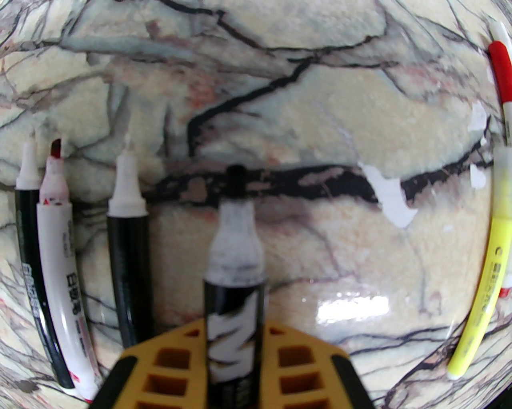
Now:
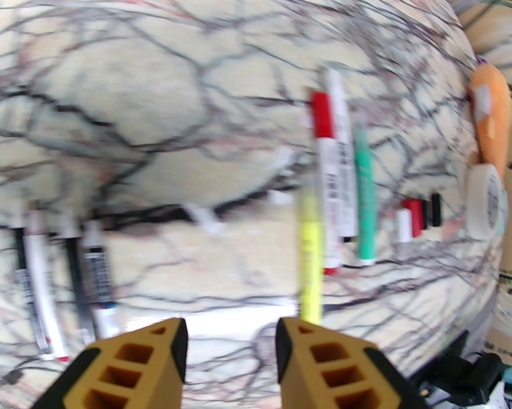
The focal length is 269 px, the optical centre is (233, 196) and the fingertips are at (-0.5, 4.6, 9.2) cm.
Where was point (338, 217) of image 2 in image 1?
out of view
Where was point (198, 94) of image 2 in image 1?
out of view
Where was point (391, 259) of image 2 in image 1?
out of view
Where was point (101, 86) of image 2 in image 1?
out of view
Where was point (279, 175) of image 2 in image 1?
[478, 143]
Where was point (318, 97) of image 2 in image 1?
[500, 48]
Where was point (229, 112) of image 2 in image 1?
[413, 31]
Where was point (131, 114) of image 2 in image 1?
[256, 0]
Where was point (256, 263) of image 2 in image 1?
[439, 280]
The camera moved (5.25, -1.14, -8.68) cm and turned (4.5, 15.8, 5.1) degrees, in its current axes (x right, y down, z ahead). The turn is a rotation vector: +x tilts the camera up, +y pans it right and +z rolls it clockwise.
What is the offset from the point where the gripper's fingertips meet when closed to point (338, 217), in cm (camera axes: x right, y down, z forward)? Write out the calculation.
Same point in image 1: out of view, so can't triangulate
Depth ≈ 19.0 cm
Right of the camera ≈ 7.9 cm
Down from the camera ≈ 1.6 cm
From the fingertips = (right, down, depth) - fingertips = (7.9, 1.6, 19.0) - (-0.5, 4.6, 9.2) = (8.4, -3.0, 9.8) cm
Is that point where the fingertips would close? no
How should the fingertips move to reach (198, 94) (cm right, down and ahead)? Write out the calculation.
Same point in image 1: out of view, so can't triangulate
Depth ≈ 18.5 cm
Right of the camera ≈ -2.5 cm
Down from the camera ≈ -7.5 cm
From the fingertips = (right, down, depth) - fingertips = (-2.5, -7.5, 18.5) - (-0.5, 4.6, 9.2) = (-2.0, -12.1, 9.3) cm
Is that point where the fingertips would close? no
